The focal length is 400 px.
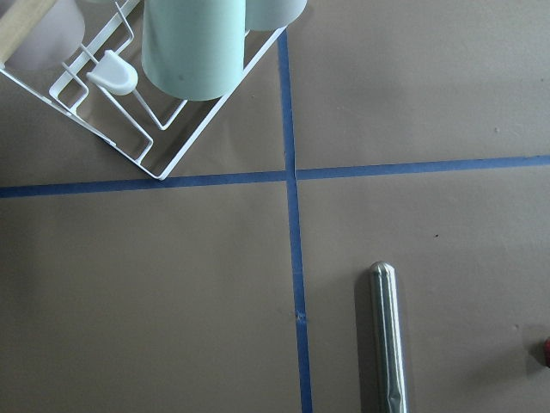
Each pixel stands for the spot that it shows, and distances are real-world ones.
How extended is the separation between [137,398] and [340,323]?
0.20 meters

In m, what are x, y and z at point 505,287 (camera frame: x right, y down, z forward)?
(0.222, 0.076, 0.384)

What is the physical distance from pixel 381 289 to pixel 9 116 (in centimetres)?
38.3

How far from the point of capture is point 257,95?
0.39 meters

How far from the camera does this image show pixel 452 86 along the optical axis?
395 mm

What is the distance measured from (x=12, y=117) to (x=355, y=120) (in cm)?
32.6

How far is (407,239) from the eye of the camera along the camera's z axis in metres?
0.38

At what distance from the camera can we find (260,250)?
14.84 inches

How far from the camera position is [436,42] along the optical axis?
397 mm

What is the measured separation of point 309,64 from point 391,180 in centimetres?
13.8

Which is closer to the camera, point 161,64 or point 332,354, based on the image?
point 161,64

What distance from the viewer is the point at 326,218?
38.2 cm

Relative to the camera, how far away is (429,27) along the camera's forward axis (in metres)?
0.40

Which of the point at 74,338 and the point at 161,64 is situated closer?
the point at 161,64

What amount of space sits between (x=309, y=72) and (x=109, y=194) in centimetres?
22.4

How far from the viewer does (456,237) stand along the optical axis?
38.5cm

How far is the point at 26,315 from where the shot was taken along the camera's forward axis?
365mm

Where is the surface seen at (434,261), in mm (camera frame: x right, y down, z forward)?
(152, 51, 383)

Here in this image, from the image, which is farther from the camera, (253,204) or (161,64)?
(253,204)

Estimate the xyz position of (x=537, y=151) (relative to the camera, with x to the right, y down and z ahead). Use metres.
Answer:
(0.259, -0.056, 0.394)

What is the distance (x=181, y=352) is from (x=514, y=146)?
0.38 metres
